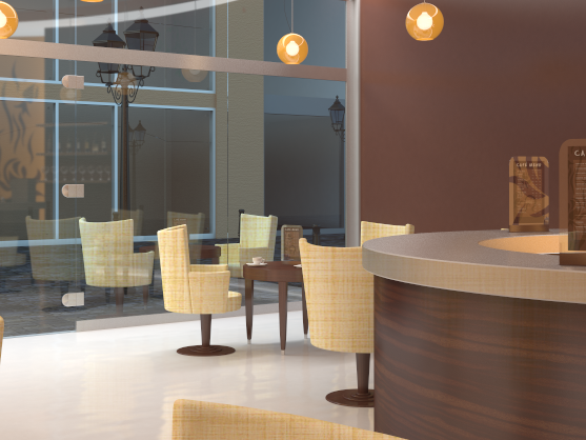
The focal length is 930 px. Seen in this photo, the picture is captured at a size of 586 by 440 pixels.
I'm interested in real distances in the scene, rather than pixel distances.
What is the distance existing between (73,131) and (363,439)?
24.5 feet

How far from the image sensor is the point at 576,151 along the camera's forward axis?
306cm

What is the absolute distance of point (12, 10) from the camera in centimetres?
710

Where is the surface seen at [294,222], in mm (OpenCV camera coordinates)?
(10, 26, 10000)

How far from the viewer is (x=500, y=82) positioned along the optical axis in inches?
340

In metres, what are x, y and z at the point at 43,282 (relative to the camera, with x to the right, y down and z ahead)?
(-2.25, 0.56, 8.41)

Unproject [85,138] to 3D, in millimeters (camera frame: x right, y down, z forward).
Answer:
(-1922, -757, 8600)

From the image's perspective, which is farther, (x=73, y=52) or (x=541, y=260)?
(x=73, y=52)

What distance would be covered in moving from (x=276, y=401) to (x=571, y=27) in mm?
4170

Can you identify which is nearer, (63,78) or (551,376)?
(551,376)

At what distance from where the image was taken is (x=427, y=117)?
31.1ft

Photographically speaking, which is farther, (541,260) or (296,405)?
(296,405)

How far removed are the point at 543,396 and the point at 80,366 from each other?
183 inches

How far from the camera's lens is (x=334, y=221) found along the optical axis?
33.9ft

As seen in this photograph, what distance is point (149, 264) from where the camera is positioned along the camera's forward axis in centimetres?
903

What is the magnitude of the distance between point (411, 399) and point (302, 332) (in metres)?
5.09

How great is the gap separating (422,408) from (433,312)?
1.23 feet

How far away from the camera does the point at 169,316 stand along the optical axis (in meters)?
9.16

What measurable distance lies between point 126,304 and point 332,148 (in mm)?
2914

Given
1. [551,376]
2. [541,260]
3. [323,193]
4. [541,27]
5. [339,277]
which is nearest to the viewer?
[551,376]

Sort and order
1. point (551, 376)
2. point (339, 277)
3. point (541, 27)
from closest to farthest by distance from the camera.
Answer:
point (551, 376), point (339, 277), point (541, 27)

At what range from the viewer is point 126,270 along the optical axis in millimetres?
8887

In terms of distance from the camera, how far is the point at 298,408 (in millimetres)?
5715
